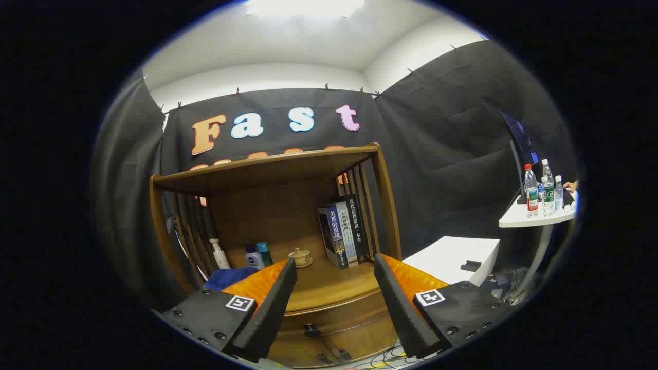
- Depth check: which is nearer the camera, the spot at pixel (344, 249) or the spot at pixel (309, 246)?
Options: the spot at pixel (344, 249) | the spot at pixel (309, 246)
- the spot at pixel (344, 249)
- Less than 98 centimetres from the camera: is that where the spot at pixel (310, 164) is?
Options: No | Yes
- Yes
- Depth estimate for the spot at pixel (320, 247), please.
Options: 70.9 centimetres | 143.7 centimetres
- 70.9 centimetres
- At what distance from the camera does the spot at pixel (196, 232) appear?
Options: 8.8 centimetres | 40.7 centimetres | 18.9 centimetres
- 40.7 centimetres
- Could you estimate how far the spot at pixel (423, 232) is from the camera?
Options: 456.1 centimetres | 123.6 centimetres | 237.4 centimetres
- 123.6 centimetres
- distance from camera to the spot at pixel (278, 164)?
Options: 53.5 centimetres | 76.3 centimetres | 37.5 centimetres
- 37.5 centimetres
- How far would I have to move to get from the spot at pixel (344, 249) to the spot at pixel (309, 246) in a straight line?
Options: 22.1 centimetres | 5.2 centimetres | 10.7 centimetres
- 22.1 centimetres
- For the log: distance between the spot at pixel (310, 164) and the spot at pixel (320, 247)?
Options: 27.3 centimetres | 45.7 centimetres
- 45.7 centimetres
